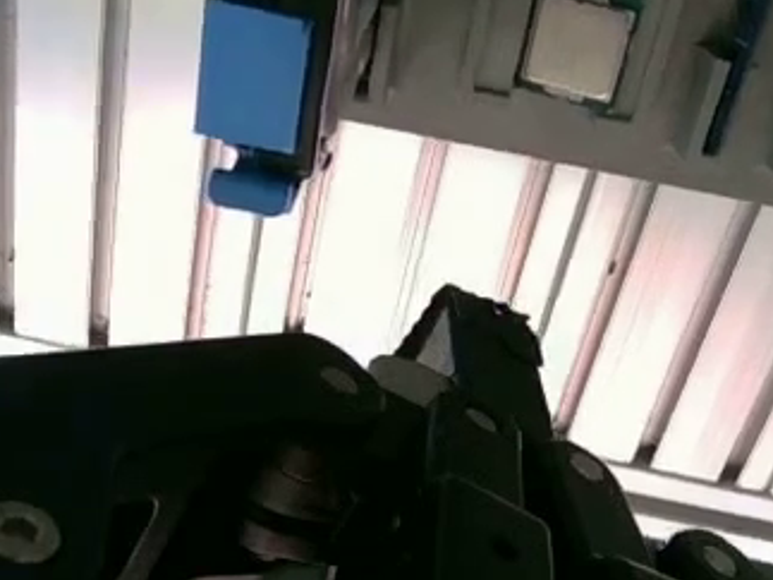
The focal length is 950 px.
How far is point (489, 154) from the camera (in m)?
0.351
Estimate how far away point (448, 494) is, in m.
0.097
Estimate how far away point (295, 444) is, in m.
0.105
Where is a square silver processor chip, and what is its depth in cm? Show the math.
Pixel: (577, 41)
Edge pixels: (530, 33), (622, 59)
Size in the image = sqrt((622 - 530)**2 + (59 - 33)**2) = 96 px
Real size ~ 3.2 cm
Distance = focal length * real size / size in the image = 950 * 3.2 / 96 = 31.7 cm
